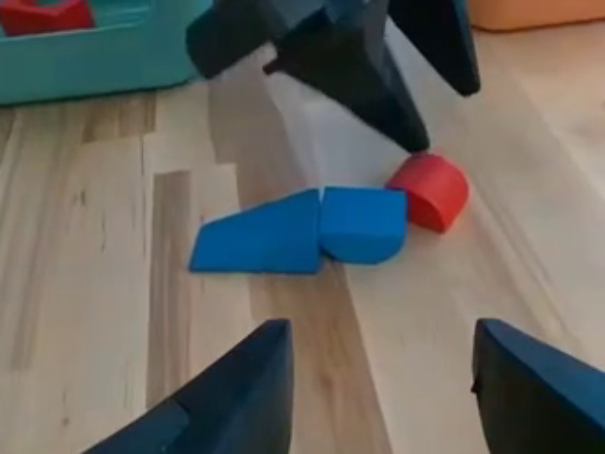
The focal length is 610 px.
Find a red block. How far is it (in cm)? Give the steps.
Position in the image: (430, 181)
Endpoints: (403, 164), (456, 216)
Span in pixels = sqrt((456 - 403)**2 + (216 - 164)**2) = 74 px
Real span ~ 3.5 cm
Distance from the camera = focal length * real span / span in pixels = 610 * 3.5 / 74 = 28.9 cm
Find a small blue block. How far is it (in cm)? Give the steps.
Position in the image: (257, 240)
Endpoints: (255, 207), (255, 272)
Span in pixels = 272 - 207 = 65 px
Real span ~ 3.0 cm
Distance from the camera = focal length * real span / span in pixels = 610 * 3.0 / 65 = 28.2 cm
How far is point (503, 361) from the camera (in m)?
0.090
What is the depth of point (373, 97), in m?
0.256
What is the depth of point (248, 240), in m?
0.274
